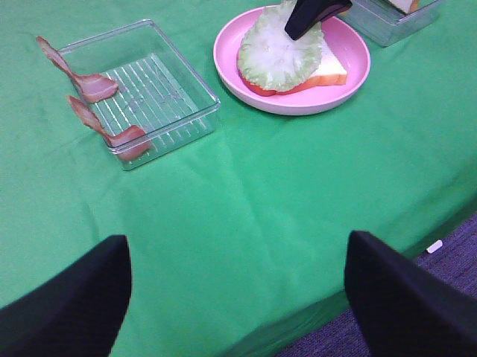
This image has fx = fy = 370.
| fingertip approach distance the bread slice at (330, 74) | 0.39 metres |
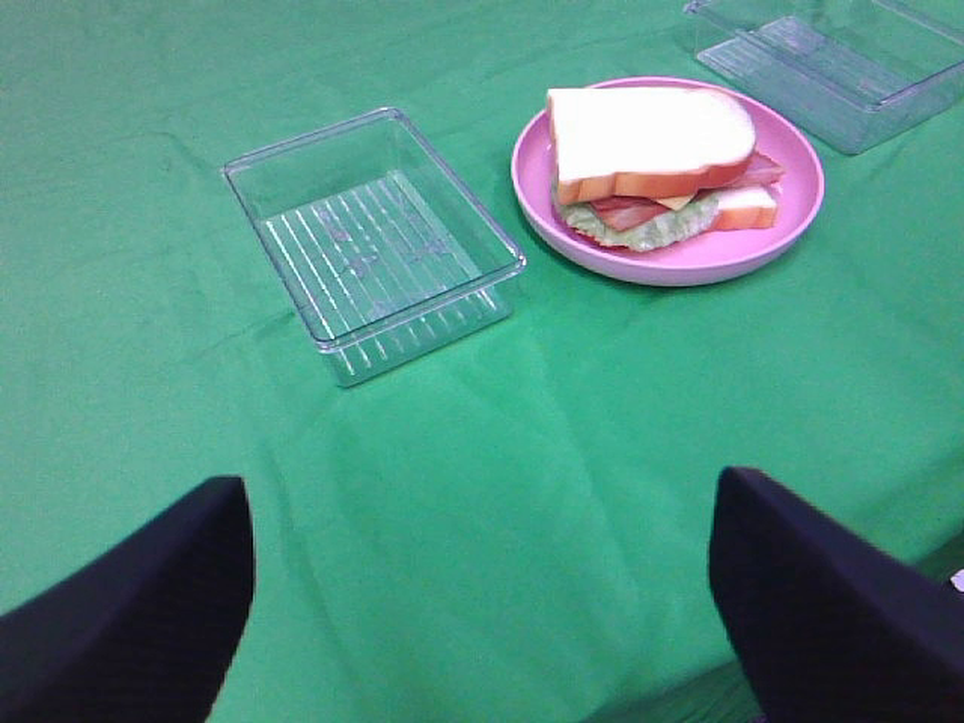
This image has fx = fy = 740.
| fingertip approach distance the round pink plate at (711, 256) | 0.37 metres |
